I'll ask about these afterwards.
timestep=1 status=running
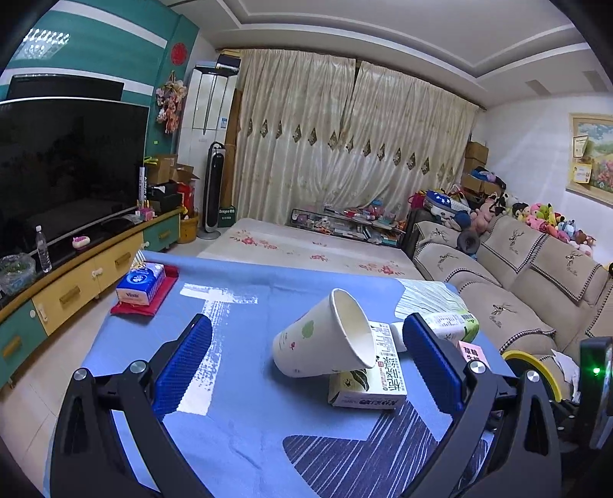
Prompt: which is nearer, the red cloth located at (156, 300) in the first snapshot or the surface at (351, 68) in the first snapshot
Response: The red cloth located at (156, 300) in the first snapshot.

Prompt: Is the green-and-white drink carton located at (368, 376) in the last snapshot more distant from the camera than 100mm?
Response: Yes.

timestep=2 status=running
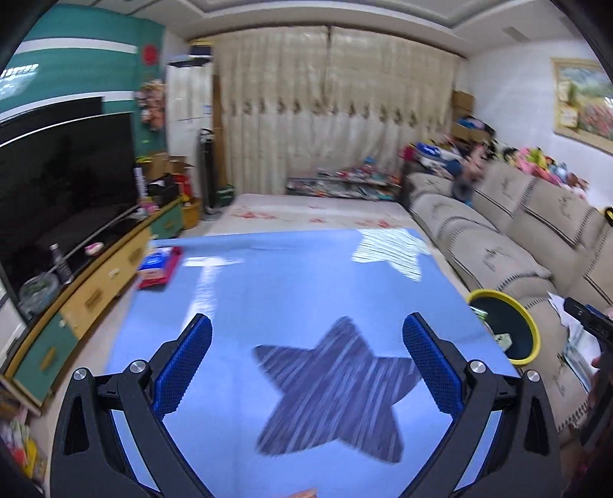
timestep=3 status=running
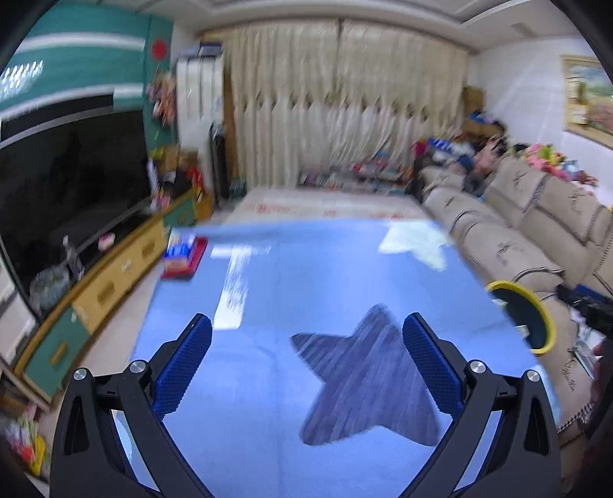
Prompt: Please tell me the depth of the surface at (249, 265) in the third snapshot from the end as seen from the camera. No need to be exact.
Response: 390mm.

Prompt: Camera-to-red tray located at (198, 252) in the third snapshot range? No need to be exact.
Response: 411mm.

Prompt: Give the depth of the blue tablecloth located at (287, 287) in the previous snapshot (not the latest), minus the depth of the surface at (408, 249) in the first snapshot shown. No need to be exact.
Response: -1955mm.

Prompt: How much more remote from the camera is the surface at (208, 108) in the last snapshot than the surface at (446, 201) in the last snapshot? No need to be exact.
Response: 386mm.

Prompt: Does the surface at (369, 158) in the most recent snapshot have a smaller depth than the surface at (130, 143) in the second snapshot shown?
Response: No.

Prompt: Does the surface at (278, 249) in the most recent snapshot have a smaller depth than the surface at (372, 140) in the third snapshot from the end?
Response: Yes.

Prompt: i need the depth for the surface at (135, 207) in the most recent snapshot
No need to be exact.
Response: 1544mm.

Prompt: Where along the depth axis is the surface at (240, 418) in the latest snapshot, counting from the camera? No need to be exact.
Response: 188mm.

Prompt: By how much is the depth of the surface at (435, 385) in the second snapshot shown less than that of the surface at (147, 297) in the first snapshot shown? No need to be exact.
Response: 191mm.

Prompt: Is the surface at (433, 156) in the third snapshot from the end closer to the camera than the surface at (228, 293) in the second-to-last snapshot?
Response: No.

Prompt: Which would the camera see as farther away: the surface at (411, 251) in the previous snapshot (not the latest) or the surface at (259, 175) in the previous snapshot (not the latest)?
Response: The surface at (259, 175) in the previous snapshot (not the latest).

